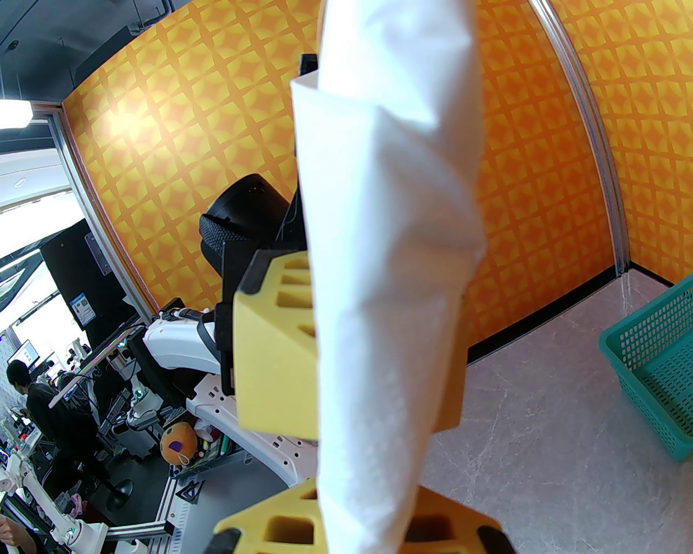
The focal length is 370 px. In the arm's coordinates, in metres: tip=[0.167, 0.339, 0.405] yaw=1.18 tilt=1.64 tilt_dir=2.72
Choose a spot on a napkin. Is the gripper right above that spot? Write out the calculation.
Napkin: pixel (390, 270)
Going straight down, the gripper lands at: (359, 478)
Gap right in the image ≈ 0.029 m
Gap up in the image ≈ -0.018 m, after correcting for the viewing angle (in raw pixels, the point is above the landing spot)
Image right, in the arm's axes = (cos(yaw), sin(yaw)) = (cos(1.18), sin(1.18)) = (0.381, 0.925)
Image up, in the arm's axes = (-sin(yaw), cos(yaw)) = (-0.925, 0.381)
Move = gap right · image right + gap up · image up = 0.029 · (0.381, 0.925) + (-0.018) · (-0.925, 0.381) = (0.028, 0.020) m
New position = tip + move = (0.167, 0.339) + (0.028, 0.020) = (0.195, 0.359) m
Distance to move = √(0.028² + 0.020²) = 0.034 m
Lined up (within 0.02 m)? 0.034 ≥ 0.02, so no
